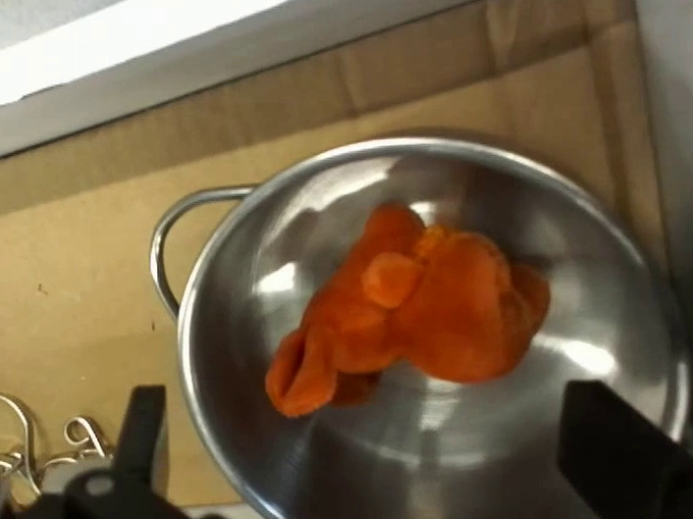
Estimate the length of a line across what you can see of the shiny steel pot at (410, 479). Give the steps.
Real size: about 12.7 cm
Edge pixels: (194, 423), (672, 296)
Size in the image = sqrt((672 - 194)^2 + (423 - 296)^2) = 495 px
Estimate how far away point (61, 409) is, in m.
0.292
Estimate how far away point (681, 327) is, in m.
0.165
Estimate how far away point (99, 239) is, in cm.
25.9
